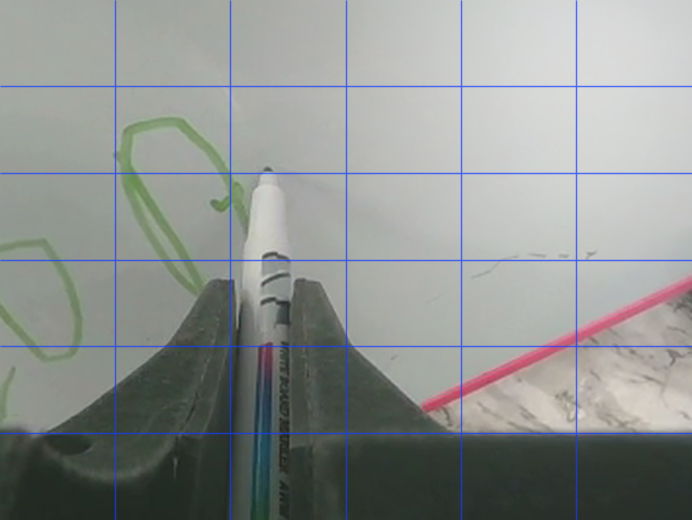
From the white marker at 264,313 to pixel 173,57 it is seven centimetres.
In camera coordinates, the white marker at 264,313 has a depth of fourteen centimetres.
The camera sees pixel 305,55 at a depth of eighteen centimetres.
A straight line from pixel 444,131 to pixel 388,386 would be twelve centimetres long.
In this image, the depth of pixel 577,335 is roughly twenty-nine centimetres.
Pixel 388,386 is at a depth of ten centimetres.
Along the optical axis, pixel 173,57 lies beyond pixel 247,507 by seven centimetres.
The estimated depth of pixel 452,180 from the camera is twenty-two centimetres.
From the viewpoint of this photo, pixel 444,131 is twenty-one centimetres away.
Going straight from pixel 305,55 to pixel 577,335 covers sixteen centimetres.
